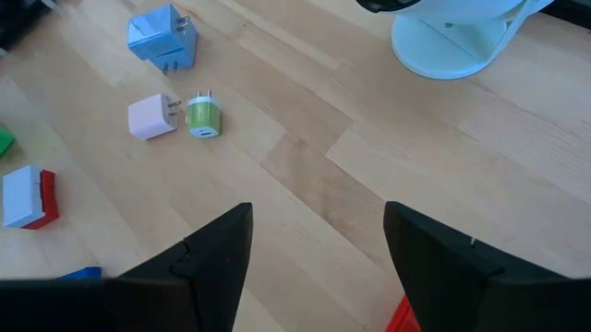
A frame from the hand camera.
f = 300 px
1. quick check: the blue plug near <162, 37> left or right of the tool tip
left
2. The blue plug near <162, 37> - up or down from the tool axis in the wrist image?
up
